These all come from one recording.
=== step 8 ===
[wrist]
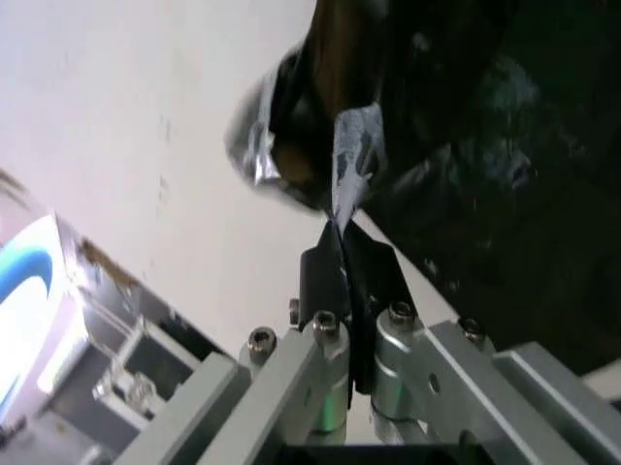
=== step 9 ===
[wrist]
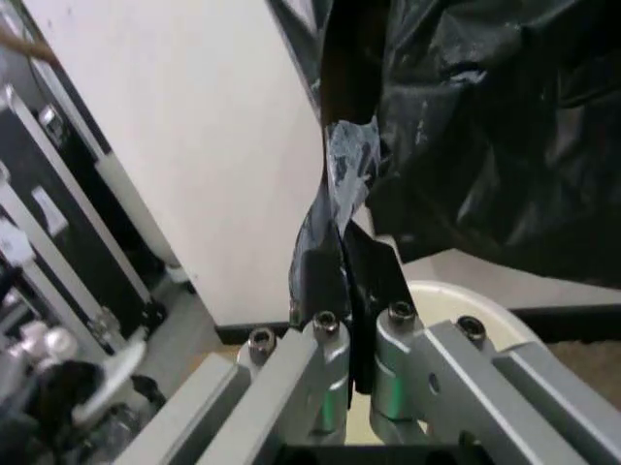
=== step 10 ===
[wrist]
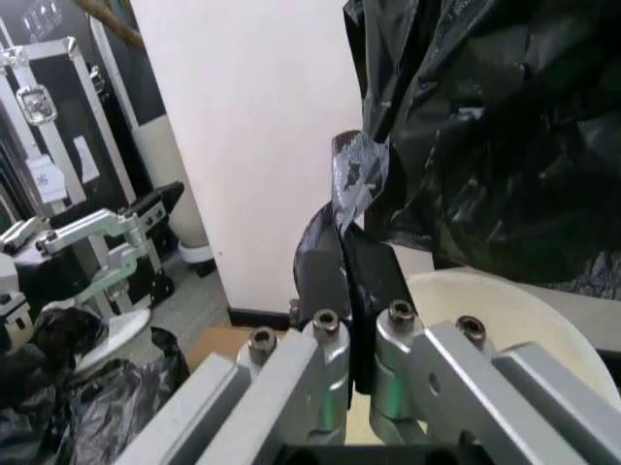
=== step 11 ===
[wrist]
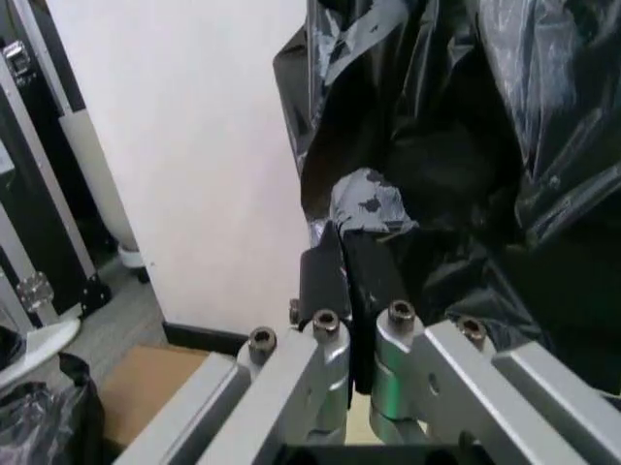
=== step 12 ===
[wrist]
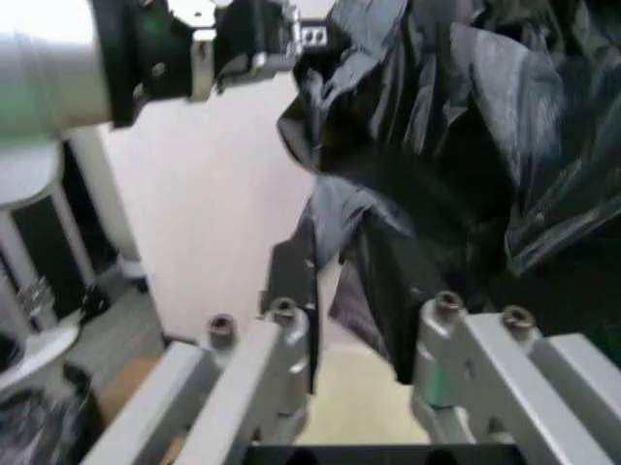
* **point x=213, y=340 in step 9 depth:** 986mm
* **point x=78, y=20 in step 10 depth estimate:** 1281mm
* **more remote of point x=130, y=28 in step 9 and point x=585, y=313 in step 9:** Point x=130, y=28 in step 9
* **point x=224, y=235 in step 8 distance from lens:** 519mm
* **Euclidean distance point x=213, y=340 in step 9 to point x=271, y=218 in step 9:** 499mm
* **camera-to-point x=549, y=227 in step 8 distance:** 251mm
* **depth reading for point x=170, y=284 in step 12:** 800mm
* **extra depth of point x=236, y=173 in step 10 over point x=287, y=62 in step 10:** 168mm
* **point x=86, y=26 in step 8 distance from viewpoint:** 386mm
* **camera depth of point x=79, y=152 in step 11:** 1044mm
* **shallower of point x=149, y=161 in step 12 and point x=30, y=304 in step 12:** Point x=149, y=161 in step 12
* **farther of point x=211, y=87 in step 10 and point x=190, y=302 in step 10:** Point x=190, y=302 in step 10
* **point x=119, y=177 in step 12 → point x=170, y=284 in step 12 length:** 228mm
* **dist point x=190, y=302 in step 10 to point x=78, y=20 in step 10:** 996mm
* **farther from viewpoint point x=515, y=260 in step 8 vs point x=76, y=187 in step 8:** Point x=76, y=187 in step 8
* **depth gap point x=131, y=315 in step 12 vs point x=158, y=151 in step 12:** 458mm
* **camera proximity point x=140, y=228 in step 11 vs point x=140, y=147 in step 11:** Point x=140, y=147 in step 11
